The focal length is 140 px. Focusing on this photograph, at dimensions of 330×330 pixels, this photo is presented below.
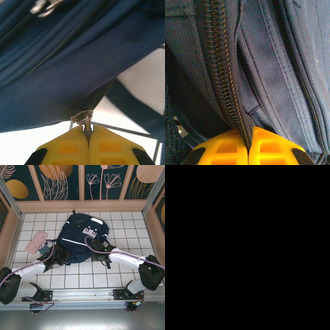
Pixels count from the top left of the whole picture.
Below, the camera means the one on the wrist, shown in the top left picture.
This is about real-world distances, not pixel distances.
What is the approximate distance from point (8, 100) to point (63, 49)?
0.071 meters

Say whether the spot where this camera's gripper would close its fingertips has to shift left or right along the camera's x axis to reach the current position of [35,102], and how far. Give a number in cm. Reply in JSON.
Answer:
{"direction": "left", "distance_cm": 4.7}

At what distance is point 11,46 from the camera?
130mm

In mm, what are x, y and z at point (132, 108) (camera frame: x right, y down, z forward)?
(55, 29, 149)

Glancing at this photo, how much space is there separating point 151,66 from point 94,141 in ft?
0.382

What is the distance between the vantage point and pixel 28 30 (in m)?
0.128

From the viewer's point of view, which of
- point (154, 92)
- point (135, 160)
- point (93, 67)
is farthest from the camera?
point (154, 92)

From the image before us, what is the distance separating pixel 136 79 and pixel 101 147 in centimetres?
10.1

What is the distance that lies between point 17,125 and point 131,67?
131mm

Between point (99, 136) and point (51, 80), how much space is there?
69 millimetres

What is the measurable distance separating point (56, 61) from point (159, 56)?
0.365 feet

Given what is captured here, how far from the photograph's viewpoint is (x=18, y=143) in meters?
0.163

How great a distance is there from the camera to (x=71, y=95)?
119mm

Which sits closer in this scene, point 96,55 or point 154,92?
point 96,55

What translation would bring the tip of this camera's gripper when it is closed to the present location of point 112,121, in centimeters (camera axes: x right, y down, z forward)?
(3.0, 0.8, 6.0)

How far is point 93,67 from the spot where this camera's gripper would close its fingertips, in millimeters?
54

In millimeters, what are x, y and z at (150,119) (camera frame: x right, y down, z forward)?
(75, 40, 146)

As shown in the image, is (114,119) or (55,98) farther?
(114,119)

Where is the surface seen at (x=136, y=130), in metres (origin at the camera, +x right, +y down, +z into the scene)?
(0.060, 0.054, 0.150)

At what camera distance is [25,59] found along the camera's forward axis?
12.6cm

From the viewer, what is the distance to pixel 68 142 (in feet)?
0.230

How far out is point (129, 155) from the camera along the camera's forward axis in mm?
56

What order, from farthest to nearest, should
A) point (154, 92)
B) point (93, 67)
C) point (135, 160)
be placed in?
point (154, 92), point (93, 67), point (135, 160)

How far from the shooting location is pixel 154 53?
147 millimetres

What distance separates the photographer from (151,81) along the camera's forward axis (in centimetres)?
14.8

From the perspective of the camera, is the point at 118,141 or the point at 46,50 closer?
the point at 118,141

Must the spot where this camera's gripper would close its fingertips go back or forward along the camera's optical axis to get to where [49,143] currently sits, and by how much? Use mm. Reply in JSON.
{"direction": "back", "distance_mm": 25}
